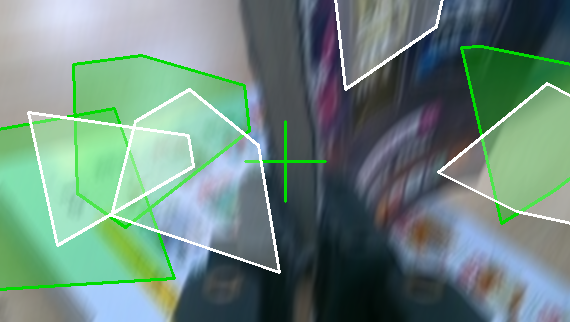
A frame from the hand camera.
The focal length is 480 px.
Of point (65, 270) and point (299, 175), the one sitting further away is point (65, 270).
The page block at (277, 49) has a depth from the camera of 7.6 cm.
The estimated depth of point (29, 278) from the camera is 19.1 cm.
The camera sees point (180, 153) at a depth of 24.6 cm.
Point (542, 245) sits 29.5 cm from the camera.
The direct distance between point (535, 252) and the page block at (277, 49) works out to 26.7 cm.
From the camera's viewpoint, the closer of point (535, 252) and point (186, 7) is point (535, 252).
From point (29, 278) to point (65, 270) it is 3.4 cm.
